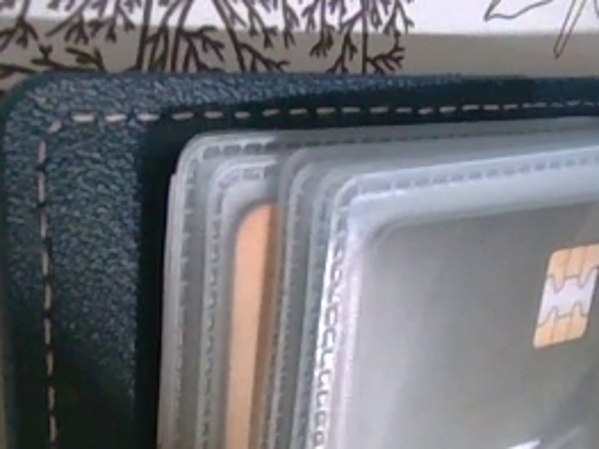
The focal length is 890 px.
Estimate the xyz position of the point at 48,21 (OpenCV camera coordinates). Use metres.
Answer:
(-0.020, -0.016, 0.073)

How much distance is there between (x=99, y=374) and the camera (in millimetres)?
77

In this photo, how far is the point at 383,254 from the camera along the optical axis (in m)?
0.08

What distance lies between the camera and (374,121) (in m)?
0.09

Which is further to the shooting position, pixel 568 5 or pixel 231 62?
pixel 568 5

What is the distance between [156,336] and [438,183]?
0.03 m

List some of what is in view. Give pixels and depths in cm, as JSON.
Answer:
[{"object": "grey card", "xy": [502, 395], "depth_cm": 9.7}]

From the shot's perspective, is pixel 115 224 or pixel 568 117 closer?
pixel 115 224

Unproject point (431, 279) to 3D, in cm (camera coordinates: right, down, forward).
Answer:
(1.3, 0.5, 8.7)

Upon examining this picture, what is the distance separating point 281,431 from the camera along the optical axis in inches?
3.25

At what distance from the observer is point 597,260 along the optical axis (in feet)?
0.33

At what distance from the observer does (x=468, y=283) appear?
0.09m

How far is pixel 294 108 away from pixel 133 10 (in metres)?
0.02

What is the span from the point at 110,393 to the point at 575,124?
6.0 cm

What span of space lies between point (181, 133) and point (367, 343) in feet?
0.09

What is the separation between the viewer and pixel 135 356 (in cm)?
7.9

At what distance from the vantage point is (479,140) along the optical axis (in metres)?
0.09
